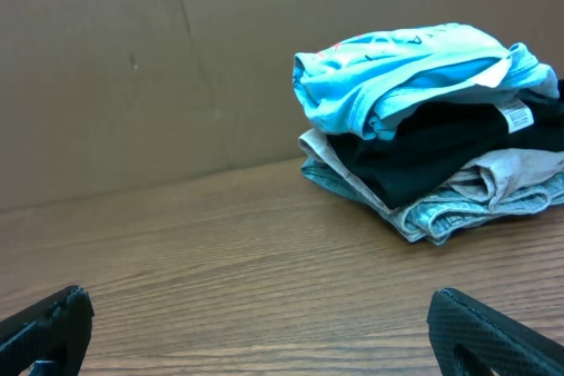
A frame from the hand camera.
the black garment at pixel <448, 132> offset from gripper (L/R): right by 17 cm
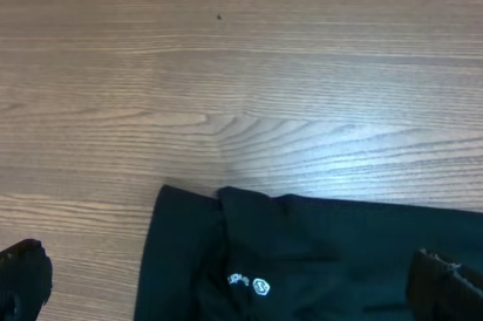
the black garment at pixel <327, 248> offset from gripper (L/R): right by 11 cm
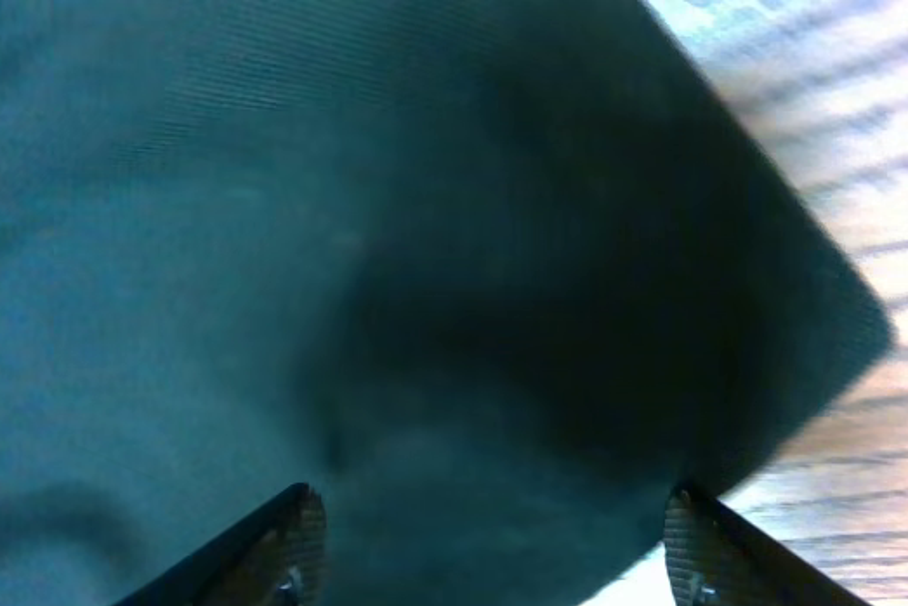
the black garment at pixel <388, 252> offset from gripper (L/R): left by 2 cm
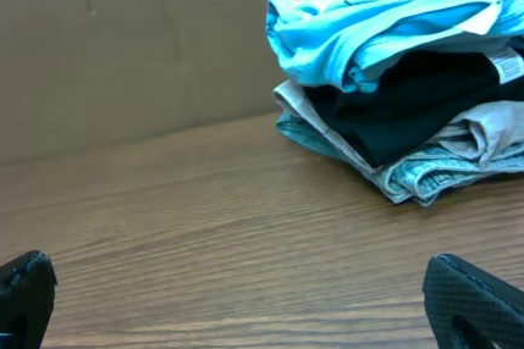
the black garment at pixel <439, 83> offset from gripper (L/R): right by 17 cm
